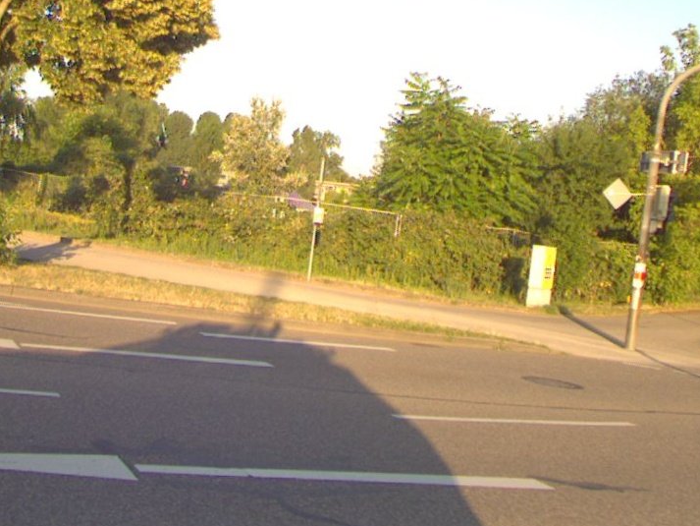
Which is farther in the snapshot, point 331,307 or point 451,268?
point 451,268

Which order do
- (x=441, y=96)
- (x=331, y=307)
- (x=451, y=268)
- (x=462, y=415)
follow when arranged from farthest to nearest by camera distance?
(x=441, y=96) → (x=451, y=268) → (x=331, y=307) → (x=462, y=415)

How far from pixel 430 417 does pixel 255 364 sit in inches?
92.9

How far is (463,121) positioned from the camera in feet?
98.9

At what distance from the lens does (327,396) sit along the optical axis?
30.6 ft

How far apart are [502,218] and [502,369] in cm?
1469

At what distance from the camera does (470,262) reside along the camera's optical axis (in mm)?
27439

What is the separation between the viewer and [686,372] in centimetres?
1737

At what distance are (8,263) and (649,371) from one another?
10.8m

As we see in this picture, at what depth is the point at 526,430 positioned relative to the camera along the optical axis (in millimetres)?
9222

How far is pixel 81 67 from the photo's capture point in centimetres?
1608

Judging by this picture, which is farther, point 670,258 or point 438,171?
point 670,258

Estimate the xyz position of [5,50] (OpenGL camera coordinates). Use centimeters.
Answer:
(-677, 400, -1820)

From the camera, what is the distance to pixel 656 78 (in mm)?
35247

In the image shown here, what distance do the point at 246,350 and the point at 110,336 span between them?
68.1 inches

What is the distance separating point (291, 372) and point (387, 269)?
1581 centimetres

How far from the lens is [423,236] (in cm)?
2725

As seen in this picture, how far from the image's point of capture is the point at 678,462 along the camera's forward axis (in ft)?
29.2

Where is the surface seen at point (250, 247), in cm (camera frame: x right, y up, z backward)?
(-282, 44, -2715)

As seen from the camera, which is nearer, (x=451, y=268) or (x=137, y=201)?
(x=451, y=268)

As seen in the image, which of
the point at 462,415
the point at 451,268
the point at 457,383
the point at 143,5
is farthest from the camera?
the point at 451,268

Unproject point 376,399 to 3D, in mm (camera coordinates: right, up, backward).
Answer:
(237, -1292, -9751)

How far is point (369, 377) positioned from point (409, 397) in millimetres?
1048
